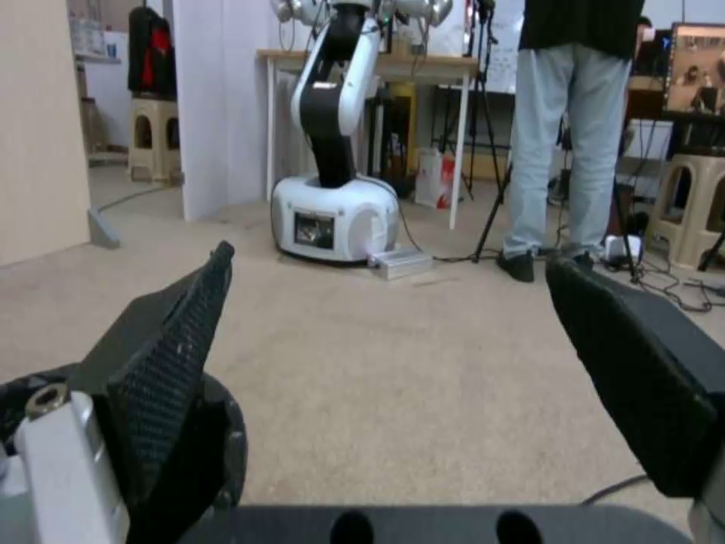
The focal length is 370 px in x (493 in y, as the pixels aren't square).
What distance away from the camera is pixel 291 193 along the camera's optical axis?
1.328 m

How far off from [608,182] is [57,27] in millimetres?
1943

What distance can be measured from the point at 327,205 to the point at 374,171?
88.38 inches

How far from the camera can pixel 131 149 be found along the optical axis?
2444 mm

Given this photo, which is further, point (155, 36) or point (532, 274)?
point (155, 36)

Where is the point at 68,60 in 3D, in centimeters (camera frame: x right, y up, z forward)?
(-103.9, 55.9, 126.3)

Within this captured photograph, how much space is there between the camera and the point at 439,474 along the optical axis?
0.594m

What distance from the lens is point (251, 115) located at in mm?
1975

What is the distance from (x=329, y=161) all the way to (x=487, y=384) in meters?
0.828

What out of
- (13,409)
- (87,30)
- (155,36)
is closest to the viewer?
(13,409)

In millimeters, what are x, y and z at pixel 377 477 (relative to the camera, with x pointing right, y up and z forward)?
(21, -243, 580)

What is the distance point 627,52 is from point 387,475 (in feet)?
4.160

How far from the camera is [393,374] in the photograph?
82.0 centimetres

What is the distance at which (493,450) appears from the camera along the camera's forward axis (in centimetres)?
64.4

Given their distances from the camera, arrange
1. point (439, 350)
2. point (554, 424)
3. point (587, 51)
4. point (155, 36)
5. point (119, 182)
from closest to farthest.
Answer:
point (554, 424) → point (439, 350) → point (587, 51) → point (119, 182) → point (155, 36)

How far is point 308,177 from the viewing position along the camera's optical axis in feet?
4.627

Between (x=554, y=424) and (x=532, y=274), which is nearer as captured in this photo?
(x=554, y=424)

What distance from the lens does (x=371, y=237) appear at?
4.356 ft

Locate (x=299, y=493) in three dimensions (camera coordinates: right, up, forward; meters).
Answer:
(-0.098, -0.248, 0.547)

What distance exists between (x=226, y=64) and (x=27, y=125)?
829mm

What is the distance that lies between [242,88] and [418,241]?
3.587 ft

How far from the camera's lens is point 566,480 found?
600 millimetres

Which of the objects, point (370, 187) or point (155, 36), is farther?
point (155, 36)
